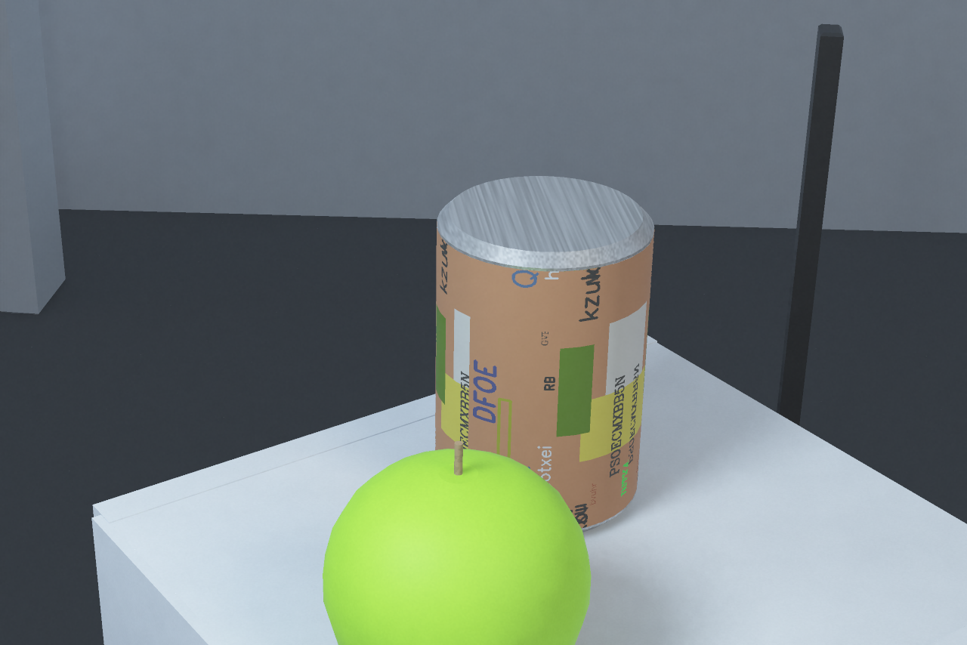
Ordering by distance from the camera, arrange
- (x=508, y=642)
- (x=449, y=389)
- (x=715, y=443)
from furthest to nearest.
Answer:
(x=715, y=443) → (x=449, y=389) → (x=508, y=642)

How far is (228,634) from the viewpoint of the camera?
1.827ft

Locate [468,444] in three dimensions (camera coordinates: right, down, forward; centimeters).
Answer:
(-0.5, 4.2, 59.9)

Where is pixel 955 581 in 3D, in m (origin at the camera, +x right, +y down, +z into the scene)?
(0.160, 0.088, 0.590)

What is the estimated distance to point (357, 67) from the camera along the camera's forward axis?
12.431 ft

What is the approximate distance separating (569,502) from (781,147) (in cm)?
333.9

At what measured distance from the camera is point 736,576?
0.59 m

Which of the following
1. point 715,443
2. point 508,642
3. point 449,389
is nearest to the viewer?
point 508,642

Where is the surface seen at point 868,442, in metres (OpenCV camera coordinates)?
(0.683, 0.212, 3.084)

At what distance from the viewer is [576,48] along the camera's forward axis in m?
3.76

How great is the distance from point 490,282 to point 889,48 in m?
3.34

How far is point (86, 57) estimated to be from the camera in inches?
149.36

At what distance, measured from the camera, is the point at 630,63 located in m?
3.77

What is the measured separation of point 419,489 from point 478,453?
27 millimetres

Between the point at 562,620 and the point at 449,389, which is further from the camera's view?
the point at 449,389

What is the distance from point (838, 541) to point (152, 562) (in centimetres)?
23.8

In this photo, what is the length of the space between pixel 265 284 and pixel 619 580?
307.8cm

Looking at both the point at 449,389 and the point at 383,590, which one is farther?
the point at 449,389

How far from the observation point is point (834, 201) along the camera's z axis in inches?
153.62

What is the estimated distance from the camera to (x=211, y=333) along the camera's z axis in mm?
3415

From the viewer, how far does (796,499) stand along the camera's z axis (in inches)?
25.01

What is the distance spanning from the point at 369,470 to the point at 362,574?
155 millimetres
